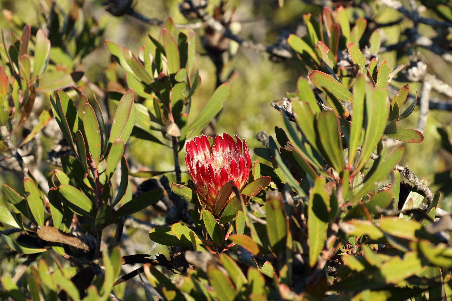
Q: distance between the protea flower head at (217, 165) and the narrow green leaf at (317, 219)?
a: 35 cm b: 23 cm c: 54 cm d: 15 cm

d

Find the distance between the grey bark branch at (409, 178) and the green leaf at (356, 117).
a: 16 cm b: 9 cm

a

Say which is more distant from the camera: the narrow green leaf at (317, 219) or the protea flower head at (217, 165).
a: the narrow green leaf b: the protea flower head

b

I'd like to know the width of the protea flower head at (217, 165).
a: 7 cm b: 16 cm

a

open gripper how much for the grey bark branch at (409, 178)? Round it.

1 cm.

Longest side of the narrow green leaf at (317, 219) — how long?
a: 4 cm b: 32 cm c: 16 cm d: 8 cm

d

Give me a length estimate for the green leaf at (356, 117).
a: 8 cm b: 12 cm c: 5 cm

a

